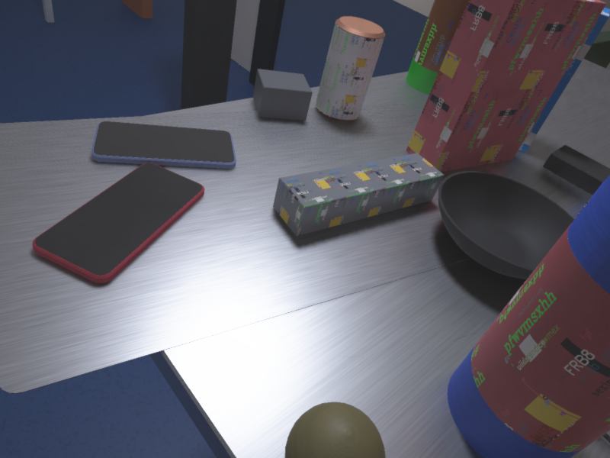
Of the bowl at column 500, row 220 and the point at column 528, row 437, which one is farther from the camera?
the bowl at column 500, row 220
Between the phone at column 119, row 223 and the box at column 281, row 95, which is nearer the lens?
the phone
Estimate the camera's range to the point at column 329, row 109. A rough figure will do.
~620 mm
